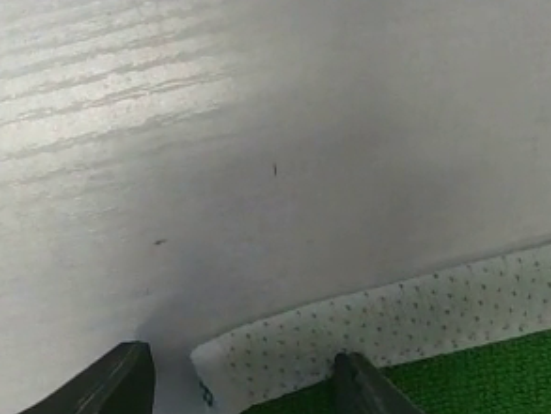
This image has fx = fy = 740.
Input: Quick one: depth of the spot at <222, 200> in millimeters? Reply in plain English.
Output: 143 millimetres.
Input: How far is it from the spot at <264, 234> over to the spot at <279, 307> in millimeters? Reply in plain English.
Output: It's about 15 millimetres.
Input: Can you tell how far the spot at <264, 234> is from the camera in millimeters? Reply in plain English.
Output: Looks like 144 millimetres.
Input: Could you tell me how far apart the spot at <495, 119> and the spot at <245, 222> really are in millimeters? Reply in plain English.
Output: I get 51 millimetres.
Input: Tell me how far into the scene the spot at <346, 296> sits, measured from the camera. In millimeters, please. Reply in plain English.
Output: The camera is 146 millimetres from the spot at <346, 296>.
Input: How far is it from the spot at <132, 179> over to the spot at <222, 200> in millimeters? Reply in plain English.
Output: Roughly 18 millimetres in a straight line.
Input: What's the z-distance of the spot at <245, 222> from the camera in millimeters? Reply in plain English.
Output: I'd estimate 144 millimetres.
